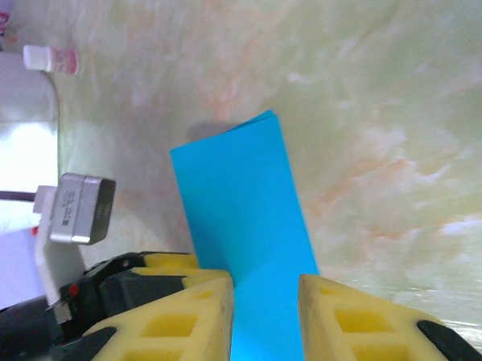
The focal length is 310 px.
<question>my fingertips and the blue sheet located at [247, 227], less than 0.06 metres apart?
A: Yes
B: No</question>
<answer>B</answer>
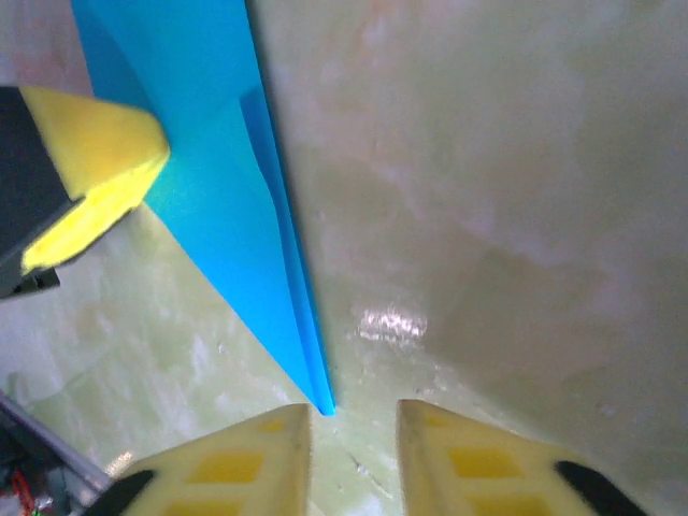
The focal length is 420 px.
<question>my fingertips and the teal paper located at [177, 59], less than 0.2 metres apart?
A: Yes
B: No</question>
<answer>A</answer>
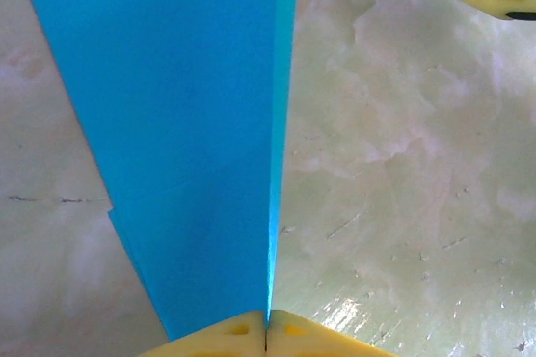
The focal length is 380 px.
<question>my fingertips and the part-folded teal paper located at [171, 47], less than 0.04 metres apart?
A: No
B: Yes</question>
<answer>A</answer>
